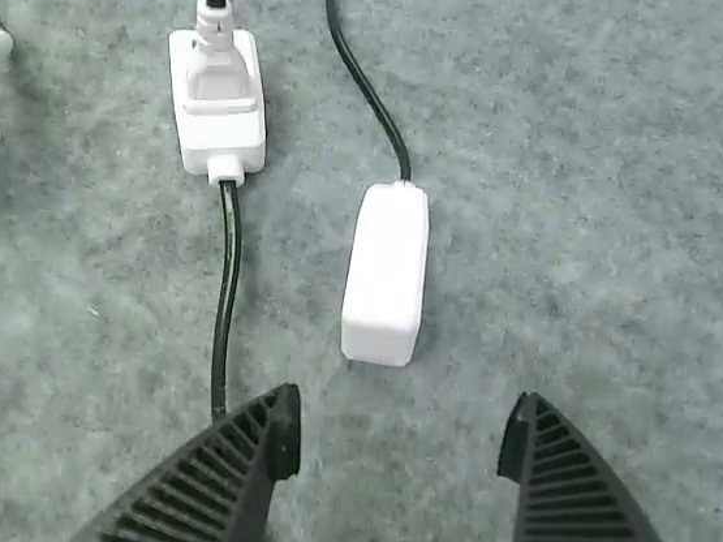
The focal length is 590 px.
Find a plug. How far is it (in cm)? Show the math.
Pixel: (215, 63)
Edge pixels: (209, 7), (226, 178)
Span in the image = sqrt((226 - 209)^2 + (178 - 7)^2) = 172 px
True span: about 5.3 cm
Depth = focal length * true span / span in the image = 590 * 5.3 / 172 = 18.2 cm
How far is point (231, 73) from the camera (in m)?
0.185
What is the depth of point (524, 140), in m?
0.232
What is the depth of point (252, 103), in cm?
19.5
